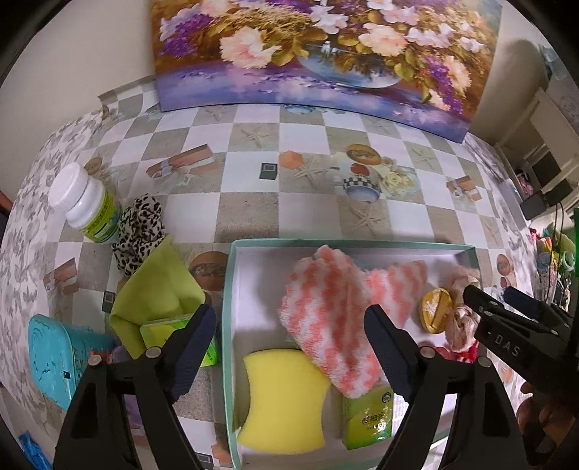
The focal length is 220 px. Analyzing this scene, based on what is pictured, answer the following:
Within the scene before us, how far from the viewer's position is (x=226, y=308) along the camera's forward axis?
171 millimetres

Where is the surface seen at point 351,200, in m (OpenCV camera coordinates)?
(0.073, -0.056, 0.245)

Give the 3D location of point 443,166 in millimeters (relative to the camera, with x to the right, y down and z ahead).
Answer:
(261, -139, 288)

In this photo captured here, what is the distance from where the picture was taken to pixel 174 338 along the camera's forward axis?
0.078 metres

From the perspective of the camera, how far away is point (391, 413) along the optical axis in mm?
146

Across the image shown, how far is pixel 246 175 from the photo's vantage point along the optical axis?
244 mm

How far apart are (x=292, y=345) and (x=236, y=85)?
13.93 inches

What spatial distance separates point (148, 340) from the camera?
147mm

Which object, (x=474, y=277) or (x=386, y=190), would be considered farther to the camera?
(x=386, y=190)

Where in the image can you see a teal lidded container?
[51, 358]

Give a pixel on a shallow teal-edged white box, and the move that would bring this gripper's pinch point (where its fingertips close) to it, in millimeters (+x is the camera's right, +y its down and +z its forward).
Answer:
(232, 289), offset (-48, 1, 54)

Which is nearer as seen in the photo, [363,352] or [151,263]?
[363,352]

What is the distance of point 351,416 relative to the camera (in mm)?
146

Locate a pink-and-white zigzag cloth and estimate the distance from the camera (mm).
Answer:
(326, 318), 151 mm

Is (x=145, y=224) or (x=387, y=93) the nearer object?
(x=145, y=224)

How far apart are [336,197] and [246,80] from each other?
0.227 meters

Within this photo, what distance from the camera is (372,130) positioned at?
0.294 metres

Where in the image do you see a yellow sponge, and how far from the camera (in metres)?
(282, 398), 0.145 metres

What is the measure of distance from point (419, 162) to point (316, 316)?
28.9 centimetres

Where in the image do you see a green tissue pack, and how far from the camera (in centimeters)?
(369, 416), 14.4 centimeters

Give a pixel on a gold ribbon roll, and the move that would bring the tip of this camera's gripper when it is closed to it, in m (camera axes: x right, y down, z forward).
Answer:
(436, 311), offset (0.156, 0.031, 0.059)

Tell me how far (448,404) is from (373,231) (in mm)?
244

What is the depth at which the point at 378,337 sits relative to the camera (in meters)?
0.089
